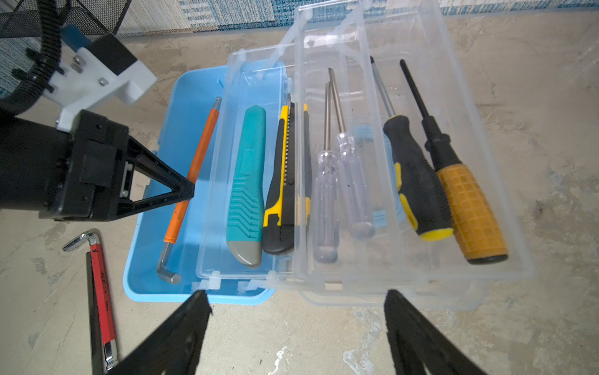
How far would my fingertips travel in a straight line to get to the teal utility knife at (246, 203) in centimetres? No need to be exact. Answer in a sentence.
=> The teal utility knife is located 11 cm from the end effector's fingertips.
